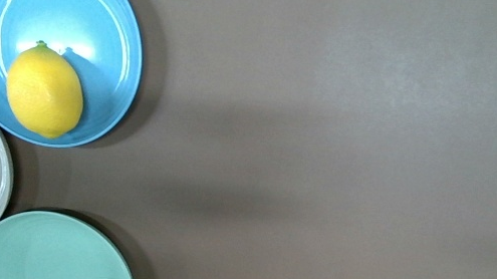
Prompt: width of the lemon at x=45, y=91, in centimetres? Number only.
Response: 6.9

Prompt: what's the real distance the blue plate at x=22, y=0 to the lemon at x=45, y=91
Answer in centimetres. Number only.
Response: 11.7

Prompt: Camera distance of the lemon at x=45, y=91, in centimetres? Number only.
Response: 36.0

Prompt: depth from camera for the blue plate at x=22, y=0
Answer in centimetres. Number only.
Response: 39.4

